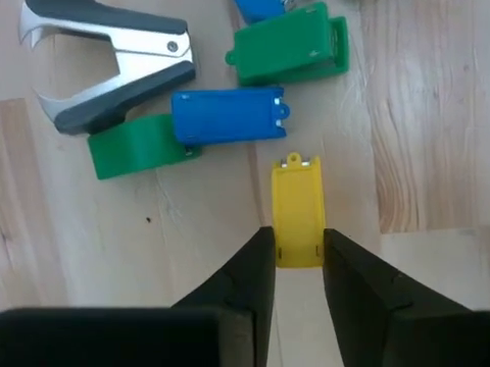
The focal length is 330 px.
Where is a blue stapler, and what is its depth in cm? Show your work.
Pixel: (229, 115)
Edges: (172, 119), (289, 110)
Span in pixels = sqrt((289 - 172)**2 + (119 - 110)**2) = 117 px
True span ~ 3.9 cm
Distance from the camera = focal length * true span / span in pixels = 330 * 3.9 / 117 = 11.0 cm
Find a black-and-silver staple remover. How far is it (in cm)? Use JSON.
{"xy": [149, 65], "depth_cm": 11.7}
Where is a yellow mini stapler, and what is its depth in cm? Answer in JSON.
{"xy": [296, 204], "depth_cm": 11.1}
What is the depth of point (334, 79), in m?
0.121
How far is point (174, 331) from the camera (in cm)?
3.5
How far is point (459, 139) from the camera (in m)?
0.118
